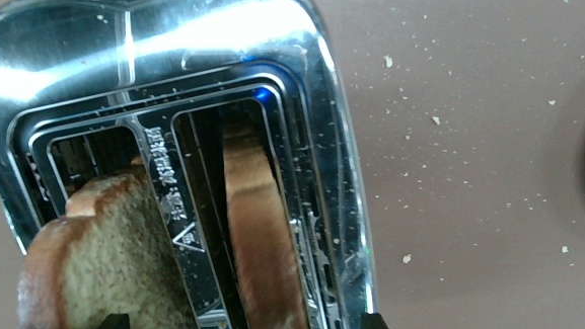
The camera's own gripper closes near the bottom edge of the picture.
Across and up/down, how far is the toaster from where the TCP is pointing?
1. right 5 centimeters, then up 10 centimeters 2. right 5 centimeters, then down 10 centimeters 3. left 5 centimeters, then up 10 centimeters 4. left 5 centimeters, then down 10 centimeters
3
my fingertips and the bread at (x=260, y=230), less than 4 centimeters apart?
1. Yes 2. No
2
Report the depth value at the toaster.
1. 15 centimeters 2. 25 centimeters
1
